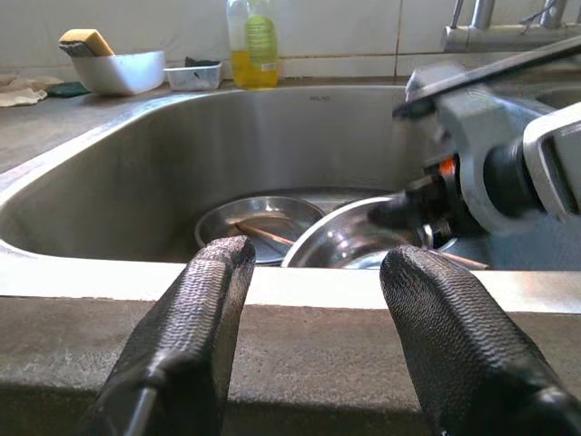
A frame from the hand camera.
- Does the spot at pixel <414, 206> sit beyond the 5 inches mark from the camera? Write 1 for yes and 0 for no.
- 1
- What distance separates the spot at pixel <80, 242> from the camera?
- 12.2 inches
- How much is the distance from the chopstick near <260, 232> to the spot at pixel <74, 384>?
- 16.9 inches
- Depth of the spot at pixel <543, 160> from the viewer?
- 7.2 inches
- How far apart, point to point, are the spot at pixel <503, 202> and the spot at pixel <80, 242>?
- 12.6 inches
